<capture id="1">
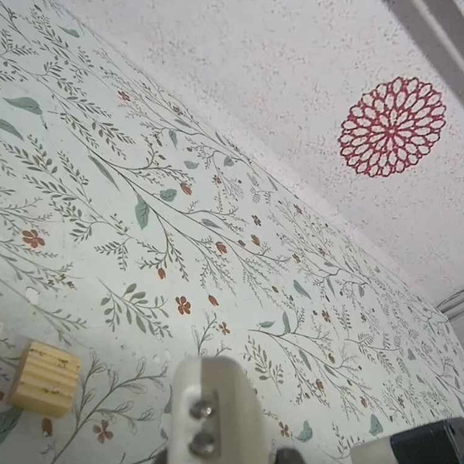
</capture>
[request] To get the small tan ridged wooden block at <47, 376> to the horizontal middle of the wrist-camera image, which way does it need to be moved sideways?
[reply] Right.
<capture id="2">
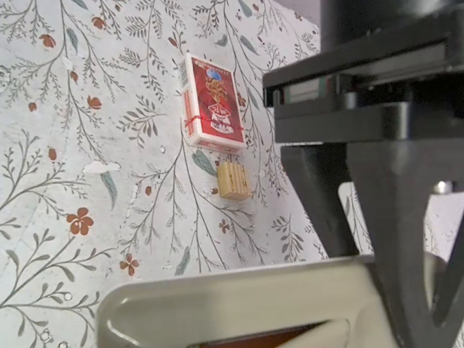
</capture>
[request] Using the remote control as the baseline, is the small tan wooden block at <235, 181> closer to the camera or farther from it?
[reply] Farther.
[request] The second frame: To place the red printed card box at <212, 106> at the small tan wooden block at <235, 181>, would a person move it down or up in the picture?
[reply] Down.
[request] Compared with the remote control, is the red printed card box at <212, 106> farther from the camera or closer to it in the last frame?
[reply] Farther.
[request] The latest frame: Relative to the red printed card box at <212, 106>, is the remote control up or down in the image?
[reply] Down.
